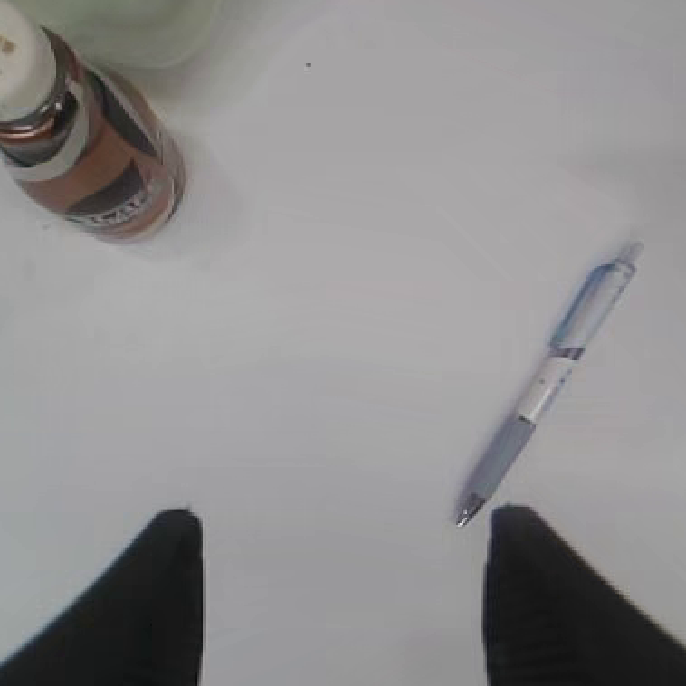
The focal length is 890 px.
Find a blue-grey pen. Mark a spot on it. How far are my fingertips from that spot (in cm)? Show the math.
Where the fingertips would meet: pixel (344, 573), depth ≈ 12.0 cm
Blue-grey pen: pixel (605, 285), depth ≈ 39.7 cm
Forward = object depth − fingertip depth = 39.7 − 12.0 = 27.7 cm
Right of the fingertips ≈ 12.1 cm
Down from the fingertips ≈ -5.6 cm
Distance = √(forward² + right² + down²) = √(27.7² + 12.1² + (-5.6)²) = 30.7 cm
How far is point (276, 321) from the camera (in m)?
0.407
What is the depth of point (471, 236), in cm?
40.7
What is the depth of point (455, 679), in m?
0.397
